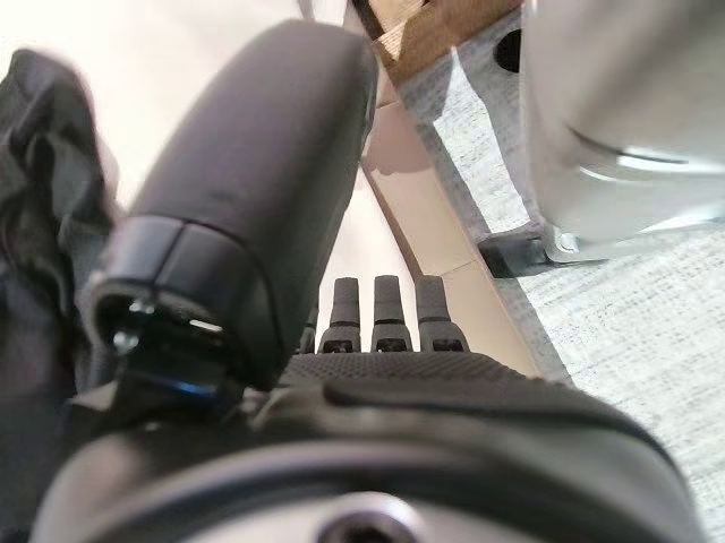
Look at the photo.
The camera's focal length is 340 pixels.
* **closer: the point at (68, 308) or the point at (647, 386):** the point at (68, 308)
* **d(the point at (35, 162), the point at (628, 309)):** 705mm
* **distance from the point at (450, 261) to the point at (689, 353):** 378mm
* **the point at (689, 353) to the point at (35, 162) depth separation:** 168mm
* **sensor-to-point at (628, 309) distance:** 479mm
